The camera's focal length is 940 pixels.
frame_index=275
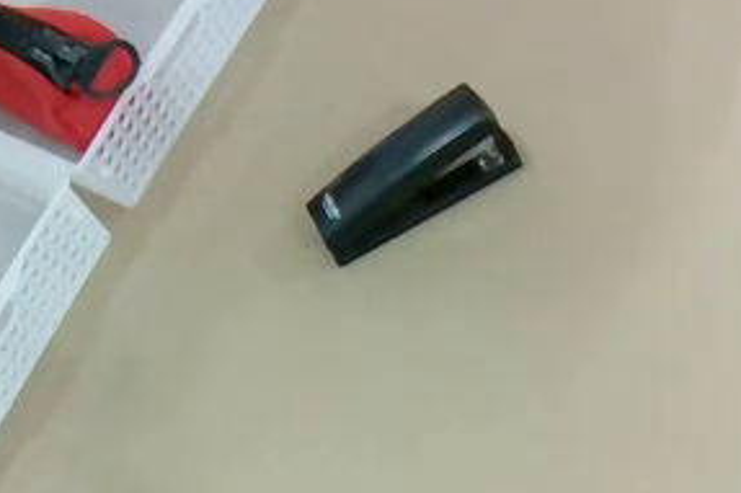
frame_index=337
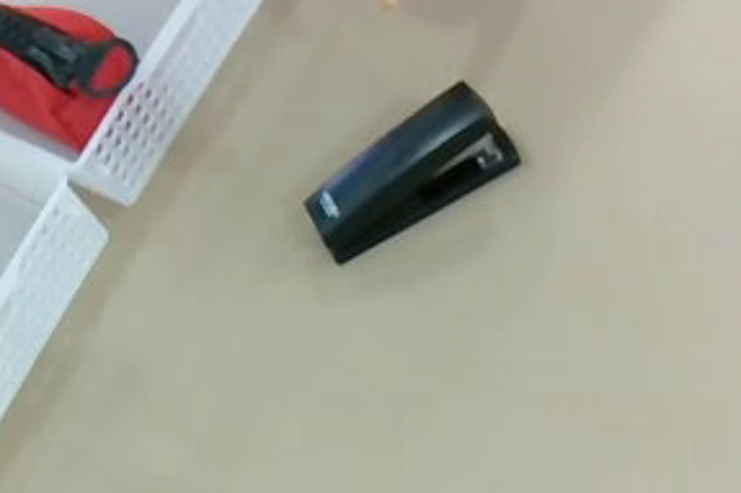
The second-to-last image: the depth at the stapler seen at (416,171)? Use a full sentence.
By my estimate, the stapler seen at (416,171) is 47.9 cm from the camera.

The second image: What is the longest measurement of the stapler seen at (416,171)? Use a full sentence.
Lengthwise, the stapler seen at (416,171) comes in at around 11.0 cm.

